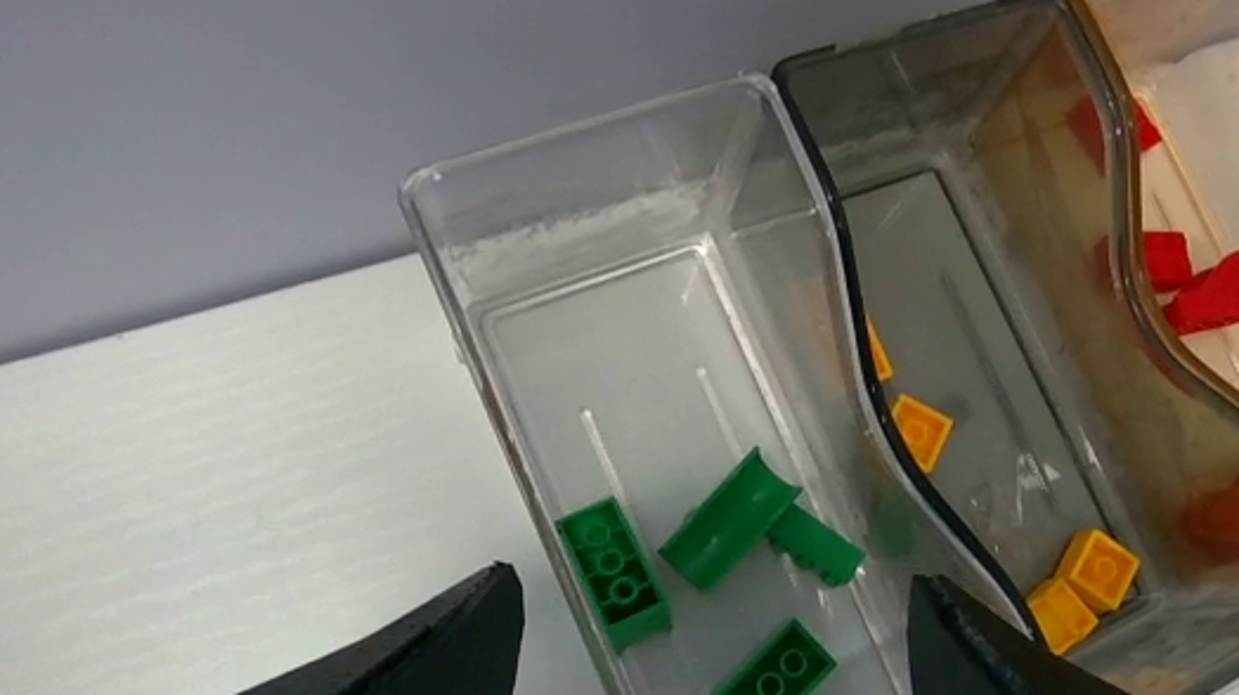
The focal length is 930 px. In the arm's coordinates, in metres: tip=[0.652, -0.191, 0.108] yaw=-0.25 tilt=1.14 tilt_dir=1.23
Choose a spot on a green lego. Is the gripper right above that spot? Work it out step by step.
Green lego: at (597, 533)
Spot straight below the gripper: (661, 626)
Error right in the picture ≈ -0.016 m
Error up in the picture ≈ 0.022 m
Picture right, in the arm's axes = (cos(yaw), sin(yaw)) = (cos(-0.25), sin(-0.25)) = (0.969, -0.247)
Picture up, in the arm's axes = (-sin(yaw), cos(yaw)) = (0.247, 0.969)
Move = error right × picture right + error up × picture up = -0.016 × (0.969, -0.247) + 0.022 × (0.247, 0.969) = (-0.010, 0.025) m
New position = tip + move = (0.652, -0.191) + (-0.010, 0.025) = (0.642, -0.166) m
Distance to move = √((-0.010)² + 0.025²) = 0.027 m
Lined up (within 0.02 m)? 0.027 ≥ 0.02, so no
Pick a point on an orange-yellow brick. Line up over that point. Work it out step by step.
Orange-yellow brick: at (1100, 568)
Spot straight below the gripper: (661, 626)
Error right in the picture ≈ 0.120 m
Error up in the picture ≈ 0.020 m
Picture right, in the arm's axes = (cos(yaw), sin(yaw)) = (cos(-0.25), sin(-0.25)) = (0.969, -0.247)
Picture up, in the arm's axes = (-sin(yaw), cos(yaw)) = (0.247, 0.969)
Move = error right × picture right + error up × picture up = 0.120 × (0.969, -0.247) + 0.020 × (0.247, 0.969) = (0.121, -0.010) m
New position = tip + move = (0.652, -0.191) + (0.121, -0.010) = (0.773, -0.201) m
Distance to move = √(0.121² + (-0.010)²) = 0.121 m
Lined up before the move (within 0.02 m)? 0.121 ≥ 0.02, so no
